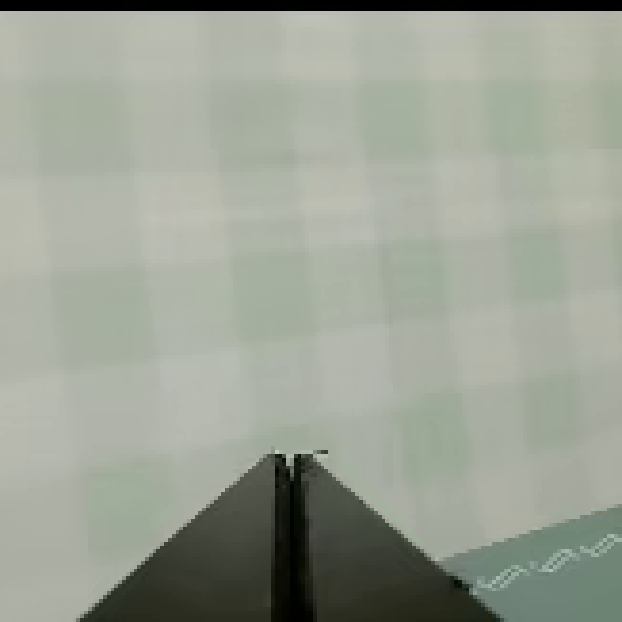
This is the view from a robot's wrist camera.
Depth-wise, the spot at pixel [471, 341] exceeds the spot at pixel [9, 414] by 10.5 cm.
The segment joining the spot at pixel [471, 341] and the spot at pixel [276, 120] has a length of 14.5 cm.
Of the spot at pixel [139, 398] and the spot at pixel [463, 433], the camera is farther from the spot at pixel [463, 433].
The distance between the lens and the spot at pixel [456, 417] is 44.9 cm.
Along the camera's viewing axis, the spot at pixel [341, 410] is 42.0 cm out.
